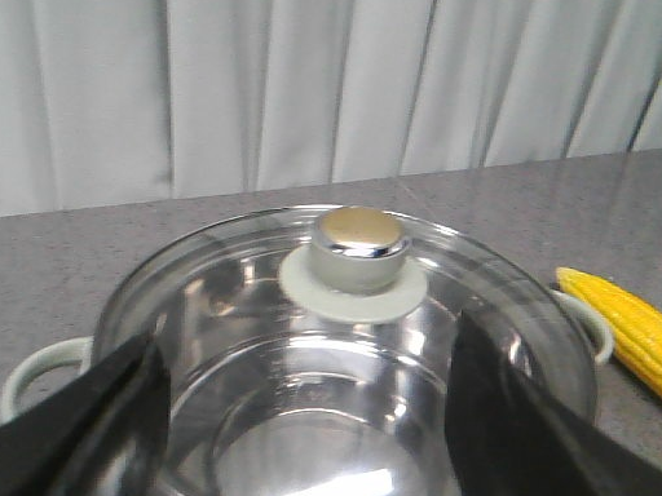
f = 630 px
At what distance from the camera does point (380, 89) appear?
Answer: roughly 72.7 cm
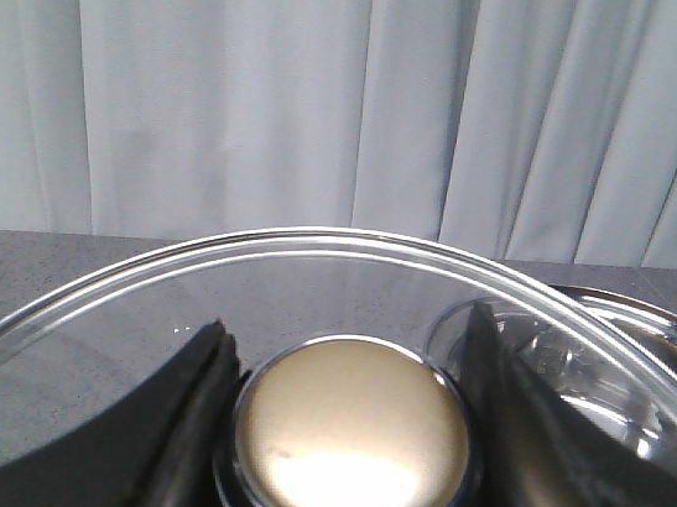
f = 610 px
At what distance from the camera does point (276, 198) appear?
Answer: roughly 76.5 cm
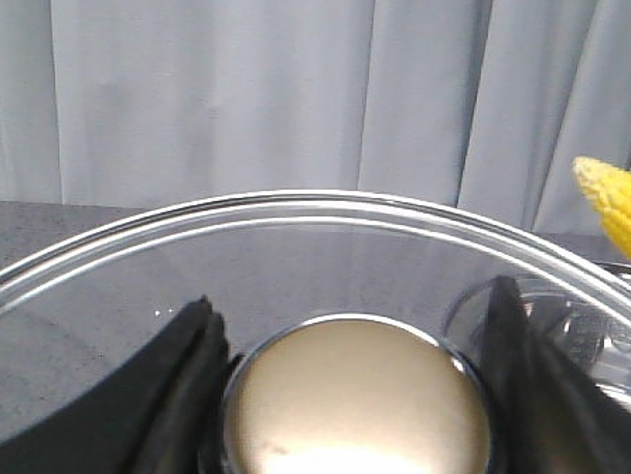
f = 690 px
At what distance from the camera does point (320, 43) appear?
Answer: roughly 69.6 cm
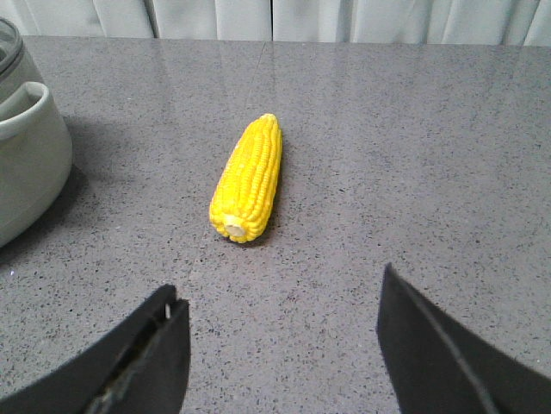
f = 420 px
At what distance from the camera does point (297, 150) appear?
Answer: roughly 47.5 cm
